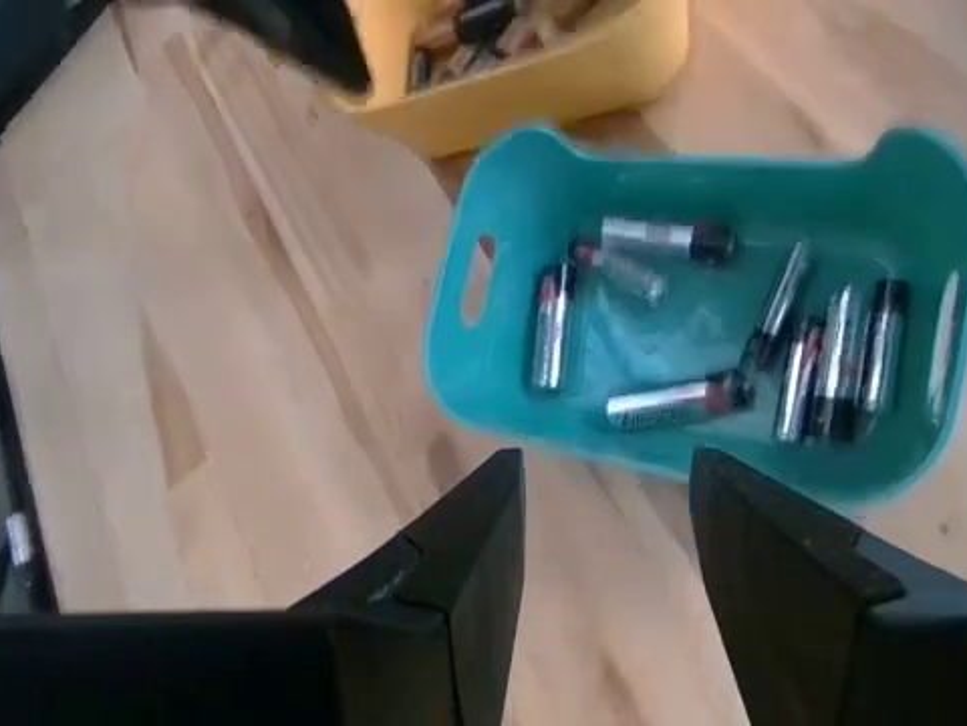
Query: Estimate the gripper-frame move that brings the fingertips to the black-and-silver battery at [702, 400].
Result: 4.1 cm right, 3.6 cm down, 11.5 cm forward
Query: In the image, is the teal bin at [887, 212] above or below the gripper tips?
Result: above
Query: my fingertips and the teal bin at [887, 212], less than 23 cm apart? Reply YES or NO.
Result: YES
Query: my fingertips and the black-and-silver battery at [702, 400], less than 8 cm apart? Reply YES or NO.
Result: NO
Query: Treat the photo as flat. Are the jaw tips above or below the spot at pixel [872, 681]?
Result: above
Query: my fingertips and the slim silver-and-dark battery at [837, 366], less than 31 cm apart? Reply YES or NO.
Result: YES
